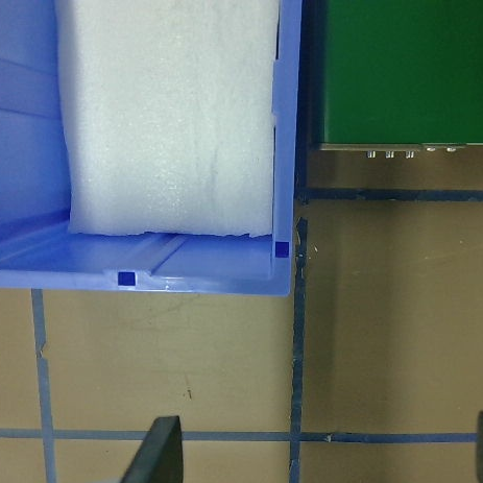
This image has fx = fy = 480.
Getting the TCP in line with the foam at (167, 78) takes 10.8 cm left and 16.7 cm up.
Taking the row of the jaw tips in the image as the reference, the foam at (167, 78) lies above it.
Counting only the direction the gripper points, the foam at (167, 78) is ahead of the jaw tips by 23.6 cm.
